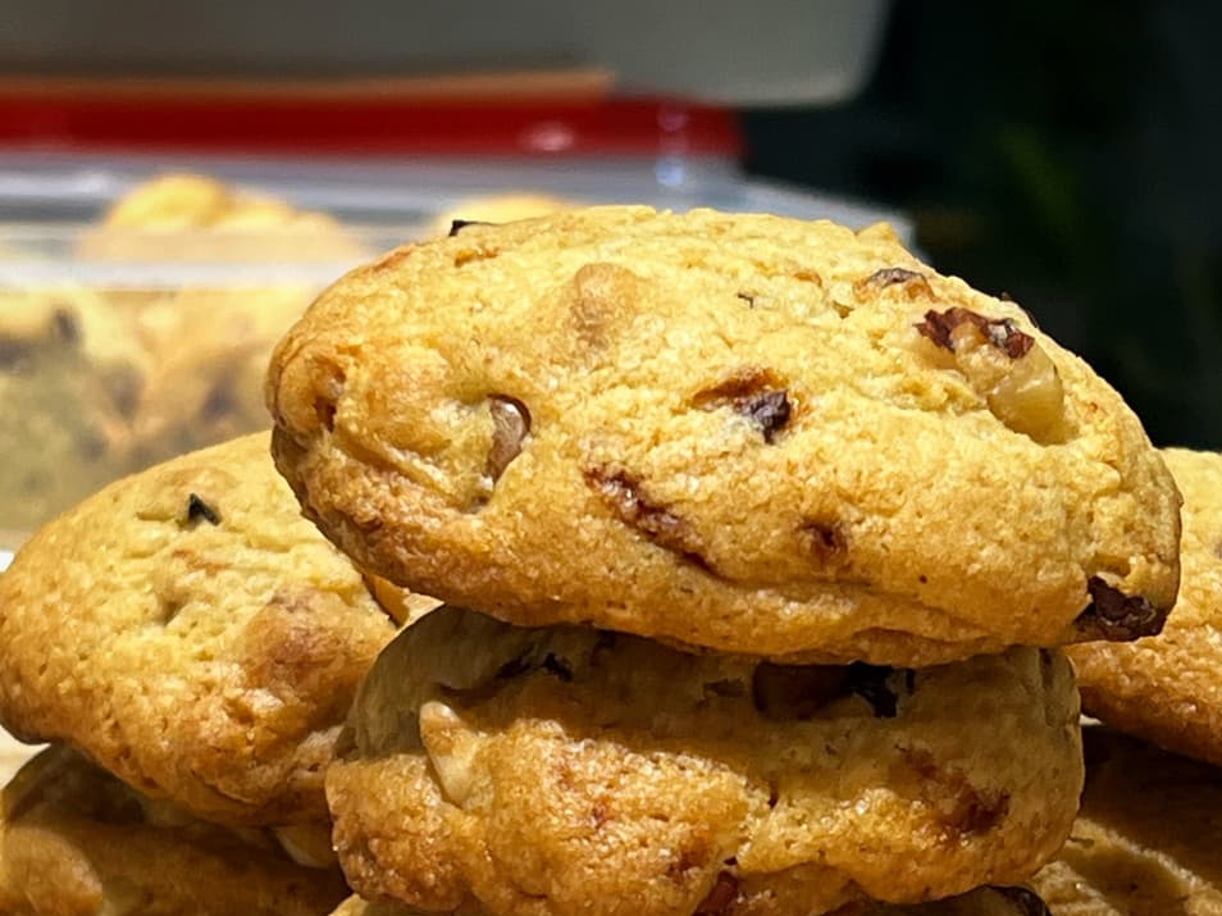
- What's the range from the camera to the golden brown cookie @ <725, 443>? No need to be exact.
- approximately 25 cm
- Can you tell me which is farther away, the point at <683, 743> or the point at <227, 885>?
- the point at <227, 885>
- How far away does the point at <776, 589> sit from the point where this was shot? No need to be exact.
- approximately 25 cm
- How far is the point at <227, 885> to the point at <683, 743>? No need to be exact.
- approximately 7 cm
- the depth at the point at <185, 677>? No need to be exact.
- approximately 30 cm
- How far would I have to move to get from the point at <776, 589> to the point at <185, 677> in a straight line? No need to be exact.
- approximately 7 cm
